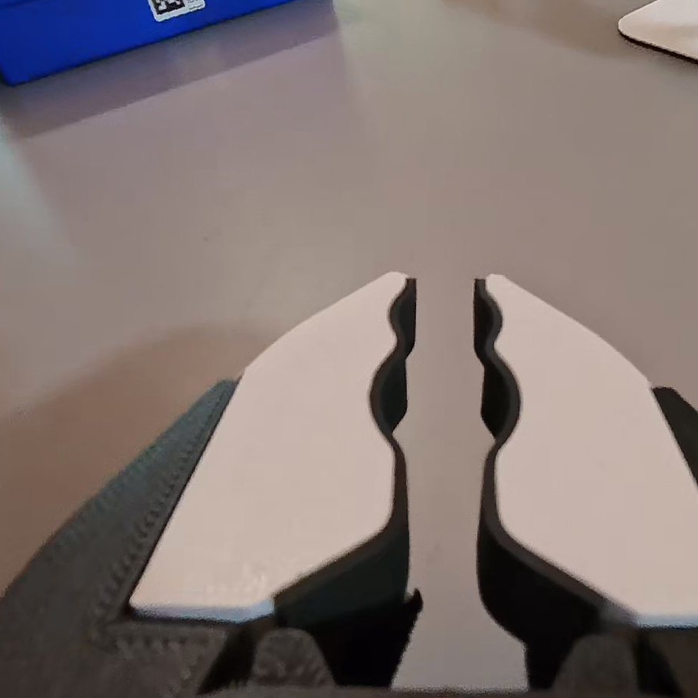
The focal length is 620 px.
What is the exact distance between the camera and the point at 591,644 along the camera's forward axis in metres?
0.060

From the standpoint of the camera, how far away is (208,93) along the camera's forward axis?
430 millimetres

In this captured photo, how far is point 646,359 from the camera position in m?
0.226

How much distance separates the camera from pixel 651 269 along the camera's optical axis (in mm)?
256

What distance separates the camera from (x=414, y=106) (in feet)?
1.257

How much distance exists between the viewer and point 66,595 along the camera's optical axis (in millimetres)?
72

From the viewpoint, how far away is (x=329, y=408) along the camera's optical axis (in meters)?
0.093

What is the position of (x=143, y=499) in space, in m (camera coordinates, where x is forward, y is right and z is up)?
(0.082, -0.024, -0.018)

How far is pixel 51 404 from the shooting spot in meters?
0.265

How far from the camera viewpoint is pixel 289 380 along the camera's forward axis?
99mm
